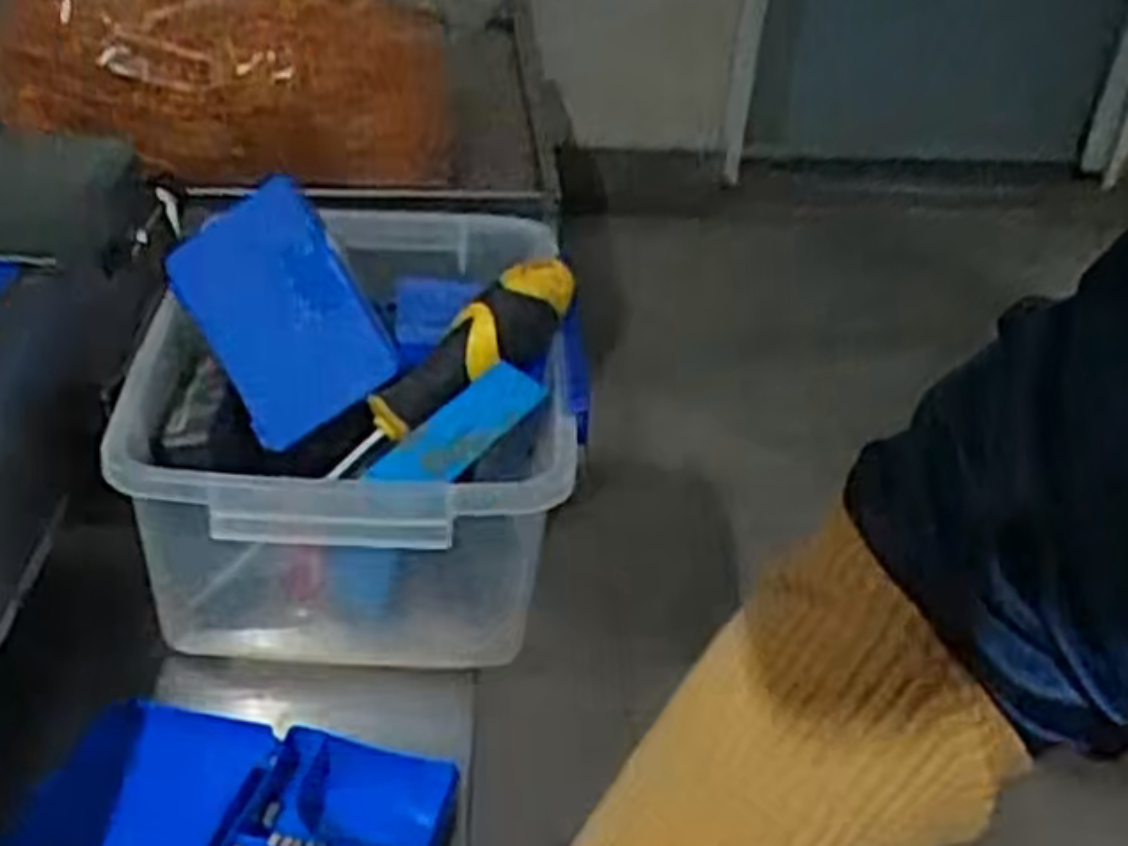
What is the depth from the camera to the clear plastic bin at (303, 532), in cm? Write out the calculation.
Opposite edges: (101, 449), (580, 449)
True size across the line of sight ≈ 22.2 cm
Apparent size = 580 − 101 = 479 px
Focal length ≈ 1270 px
Depth = focal length × true size ÷ apparent size = 1270 × 22.2 ÷ 479 = 58.9 cm
